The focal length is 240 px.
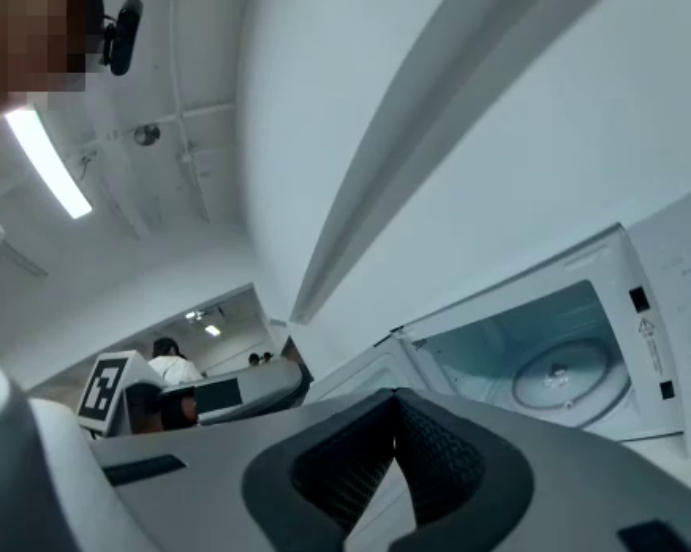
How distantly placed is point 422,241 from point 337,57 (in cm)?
63.5

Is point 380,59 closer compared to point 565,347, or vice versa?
point 565,347

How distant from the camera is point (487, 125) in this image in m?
0.43

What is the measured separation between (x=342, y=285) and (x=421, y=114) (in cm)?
106.9

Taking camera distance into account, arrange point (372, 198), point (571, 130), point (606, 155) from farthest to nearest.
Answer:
point (372, 198)
point (571, 130)
point (606, 155)

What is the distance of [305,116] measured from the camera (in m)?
0.83

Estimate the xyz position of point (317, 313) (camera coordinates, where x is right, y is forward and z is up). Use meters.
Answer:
(-0.261, 2.188, -0.342)

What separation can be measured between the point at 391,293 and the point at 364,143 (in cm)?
64.5

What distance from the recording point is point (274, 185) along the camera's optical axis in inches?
56.17

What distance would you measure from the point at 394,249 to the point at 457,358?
22.54 inches

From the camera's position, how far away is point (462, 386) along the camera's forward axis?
1.266 ft

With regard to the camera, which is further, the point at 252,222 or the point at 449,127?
the point at 252,222

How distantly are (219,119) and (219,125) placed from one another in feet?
0.22

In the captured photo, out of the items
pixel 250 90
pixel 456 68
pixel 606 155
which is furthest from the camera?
pixel 250 90

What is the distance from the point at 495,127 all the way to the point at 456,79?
0.17 m

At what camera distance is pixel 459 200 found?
22.93 inches

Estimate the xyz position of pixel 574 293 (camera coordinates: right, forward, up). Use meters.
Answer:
(0.432, 0.326, -0.036)

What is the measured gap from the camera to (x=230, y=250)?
305.0 cm

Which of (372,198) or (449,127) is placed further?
(372,198)

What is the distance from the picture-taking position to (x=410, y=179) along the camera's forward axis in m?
0.71

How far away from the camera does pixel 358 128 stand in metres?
0.60

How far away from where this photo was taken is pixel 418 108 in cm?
55.8

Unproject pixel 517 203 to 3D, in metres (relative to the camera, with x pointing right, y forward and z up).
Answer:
(0.385, 0.440, 0.170)
